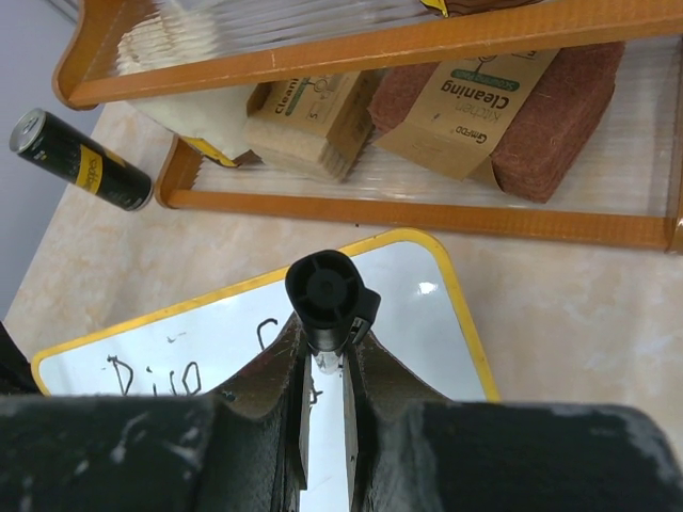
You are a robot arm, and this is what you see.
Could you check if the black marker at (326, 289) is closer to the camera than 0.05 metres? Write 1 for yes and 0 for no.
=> 0
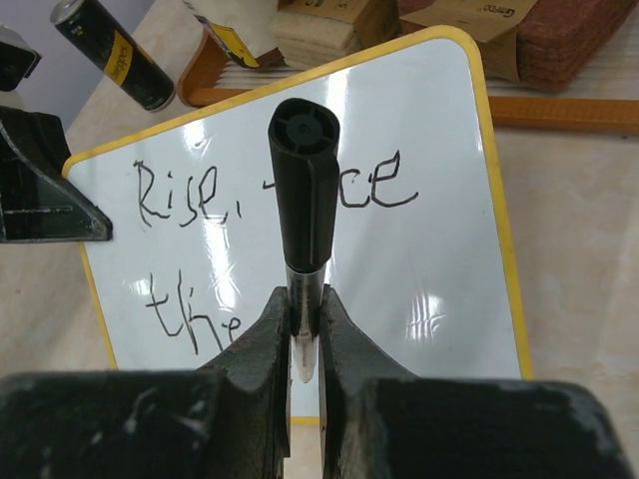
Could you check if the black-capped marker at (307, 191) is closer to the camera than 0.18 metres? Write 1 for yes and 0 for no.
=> 1
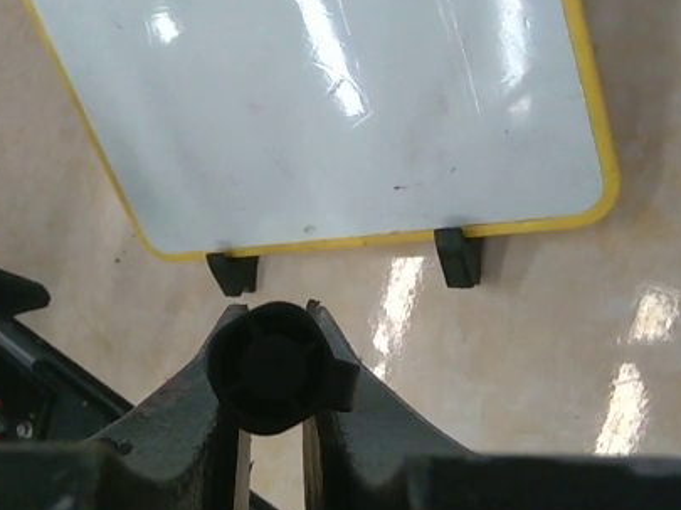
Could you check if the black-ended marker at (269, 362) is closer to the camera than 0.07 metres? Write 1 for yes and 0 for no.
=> 0
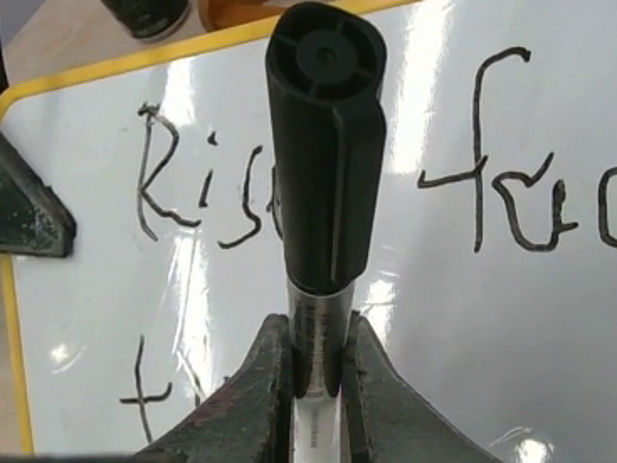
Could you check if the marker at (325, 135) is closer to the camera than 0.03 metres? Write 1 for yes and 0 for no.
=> 0
